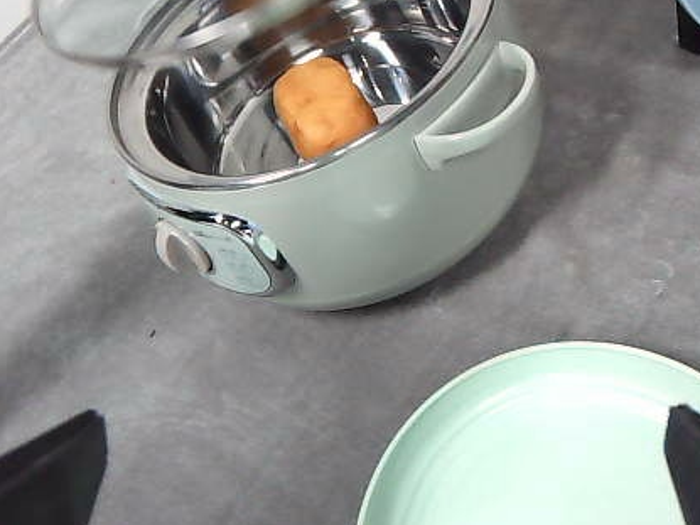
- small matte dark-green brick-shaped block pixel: Not in frame
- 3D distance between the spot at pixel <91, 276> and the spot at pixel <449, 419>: 32.3 centimeters
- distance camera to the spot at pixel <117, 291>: 56.5 centimeters
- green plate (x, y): <574, 505>
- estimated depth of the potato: 44.4 centimeters
